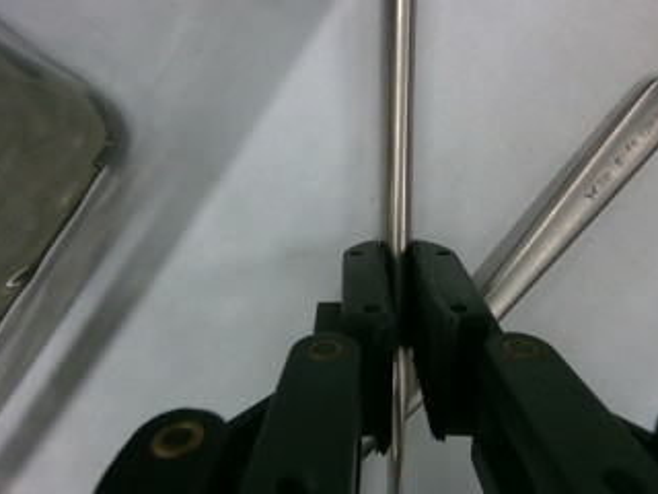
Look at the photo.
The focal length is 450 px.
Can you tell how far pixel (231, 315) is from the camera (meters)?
0.12 m.

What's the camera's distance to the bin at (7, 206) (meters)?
0.09 m.

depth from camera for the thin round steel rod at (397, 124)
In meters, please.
0.11 m.

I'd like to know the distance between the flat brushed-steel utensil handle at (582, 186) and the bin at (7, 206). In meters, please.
0.13 m.

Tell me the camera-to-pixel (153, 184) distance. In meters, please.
0.11 m.

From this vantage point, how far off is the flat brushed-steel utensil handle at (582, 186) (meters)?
0.11 m.

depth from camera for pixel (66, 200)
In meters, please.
0.10 m.

